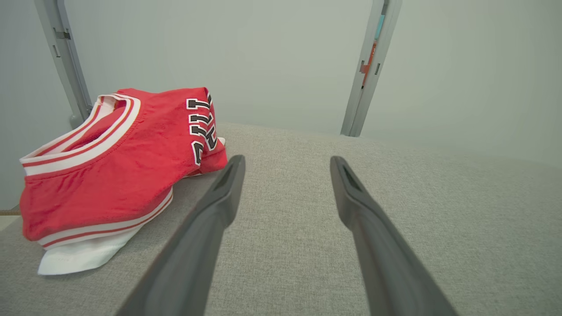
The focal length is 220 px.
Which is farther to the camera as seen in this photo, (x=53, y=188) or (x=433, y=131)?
(x=433, y=131)

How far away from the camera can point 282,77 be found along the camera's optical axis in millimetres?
721

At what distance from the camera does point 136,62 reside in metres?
0.73

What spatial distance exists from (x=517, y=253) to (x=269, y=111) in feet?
2.26

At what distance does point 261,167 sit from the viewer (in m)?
0.33

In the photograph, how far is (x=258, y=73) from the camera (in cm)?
72.0

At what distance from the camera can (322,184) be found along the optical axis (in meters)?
0.31

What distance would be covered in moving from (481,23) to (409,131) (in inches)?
14.71

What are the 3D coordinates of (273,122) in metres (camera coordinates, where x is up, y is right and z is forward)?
(0.106, -0.029, 0.802)

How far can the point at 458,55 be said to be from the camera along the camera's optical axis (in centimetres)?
65.0

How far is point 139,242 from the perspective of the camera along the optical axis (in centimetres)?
21.2

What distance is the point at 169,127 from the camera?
232 millimetres

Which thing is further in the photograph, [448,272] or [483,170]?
[483,170]

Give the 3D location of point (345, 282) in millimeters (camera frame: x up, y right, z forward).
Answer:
(-125, 60, 198)

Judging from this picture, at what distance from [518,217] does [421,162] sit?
0.506 ft

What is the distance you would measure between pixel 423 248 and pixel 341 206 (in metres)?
0.22

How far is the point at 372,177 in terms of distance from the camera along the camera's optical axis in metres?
0.34

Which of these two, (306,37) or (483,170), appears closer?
(483,170)

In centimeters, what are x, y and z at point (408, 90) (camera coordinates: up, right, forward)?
(20.2, 42.8, 71.2)

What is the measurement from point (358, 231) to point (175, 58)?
32.36 inches

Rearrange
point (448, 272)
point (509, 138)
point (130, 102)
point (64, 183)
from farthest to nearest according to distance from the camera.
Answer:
1. point (509, 138)
2. point (130, 102)
3. point (448, 272)
4. point (64, 183)

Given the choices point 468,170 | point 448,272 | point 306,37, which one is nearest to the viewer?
point 448,272

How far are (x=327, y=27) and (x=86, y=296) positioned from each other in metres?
0.75
